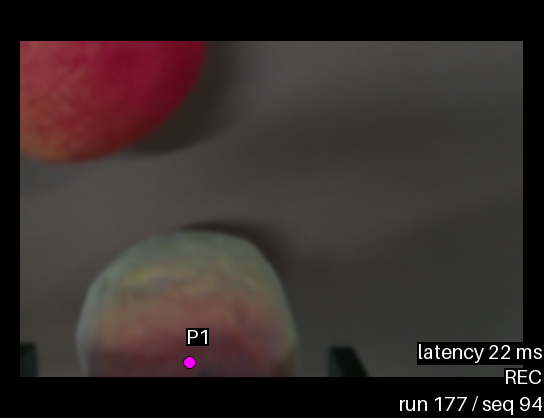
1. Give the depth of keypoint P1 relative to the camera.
5.4 inches, roughly.
